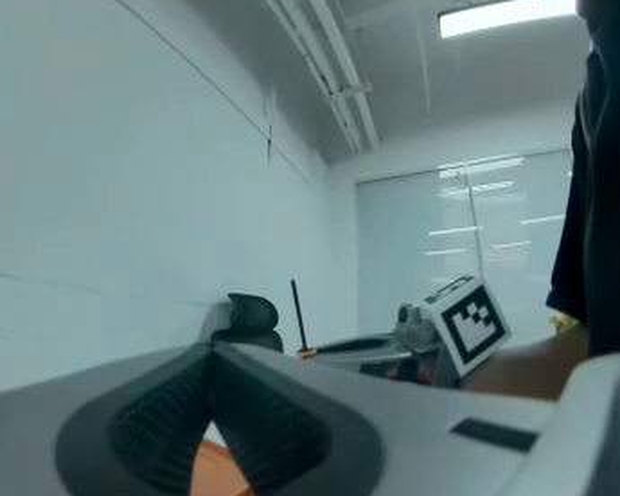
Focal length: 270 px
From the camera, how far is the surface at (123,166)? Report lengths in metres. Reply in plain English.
The scene depth at the surface at (123,166) is 0.70 m.
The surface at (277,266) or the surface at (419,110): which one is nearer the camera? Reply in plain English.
Depth-wise, of the surface at (277,266) and the surface at (419,110), the nearer is the surface at (277,266).
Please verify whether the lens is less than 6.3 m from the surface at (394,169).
yes
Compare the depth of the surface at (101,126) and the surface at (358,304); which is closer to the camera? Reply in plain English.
Comparing the surface at (101,126) and the surface at (358,304), the smaller distance from the camera belongs to the surface at (101,126).
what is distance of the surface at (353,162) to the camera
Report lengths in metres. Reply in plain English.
The surface at (353,162) has a depth from the camera of 2.91 m.
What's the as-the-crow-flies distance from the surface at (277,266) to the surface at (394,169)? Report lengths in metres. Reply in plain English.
The actual distance between the surface at (277,266) and the surface at (394,169) is close to 1.73 m.
